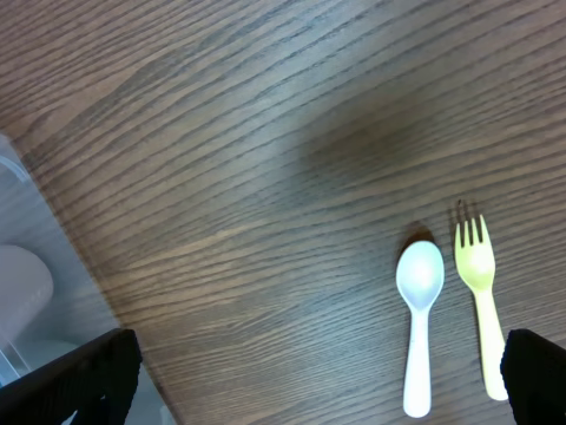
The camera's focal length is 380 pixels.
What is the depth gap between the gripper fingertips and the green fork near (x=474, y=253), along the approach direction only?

0.151 metres

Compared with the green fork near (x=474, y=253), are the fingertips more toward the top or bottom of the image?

Bottom

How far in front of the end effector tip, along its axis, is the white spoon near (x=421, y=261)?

0.149 metres

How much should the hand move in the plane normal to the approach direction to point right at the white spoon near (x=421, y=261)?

Right 0.071 metres; down 0.067 metres

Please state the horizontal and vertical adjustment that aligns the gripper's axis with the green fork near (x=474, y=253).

Right 0.107 metres; down 0.062 metres

